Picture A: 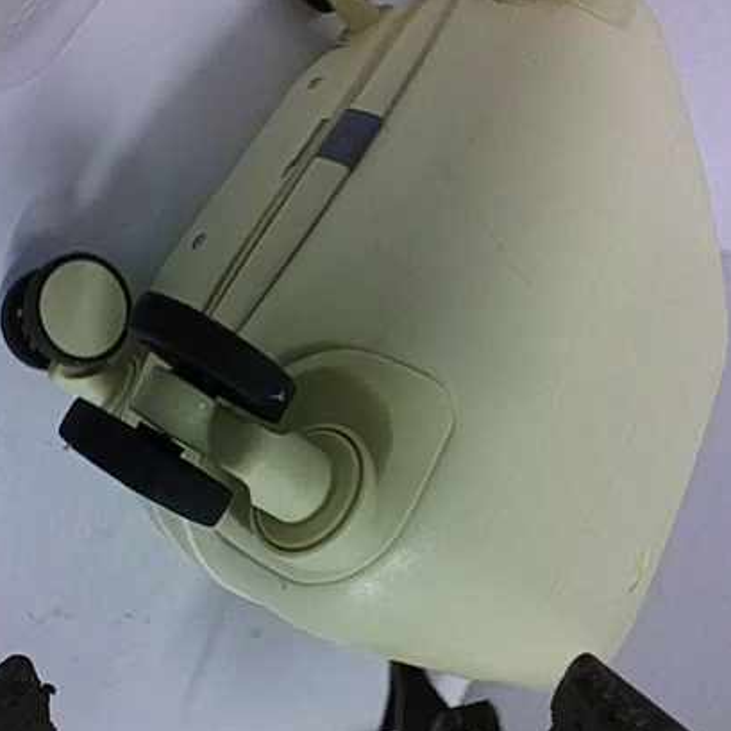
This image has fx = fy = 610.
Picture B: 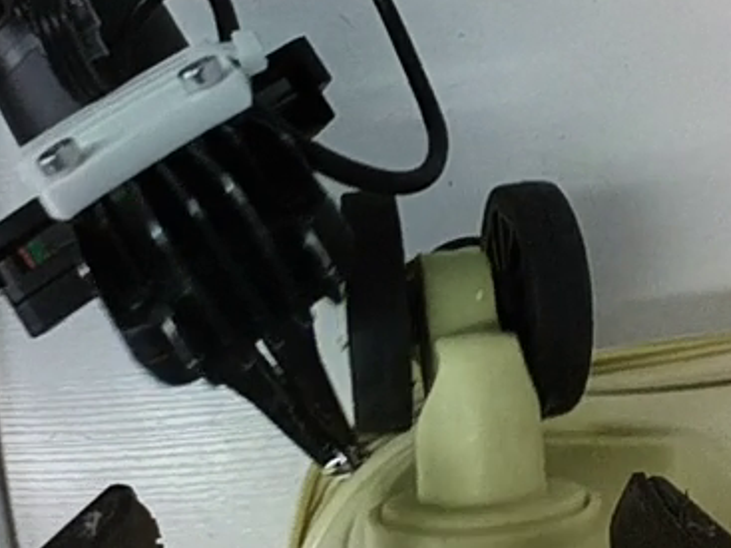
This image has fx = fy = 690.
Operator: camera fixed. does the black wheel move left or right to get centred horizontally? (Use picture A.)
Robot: right
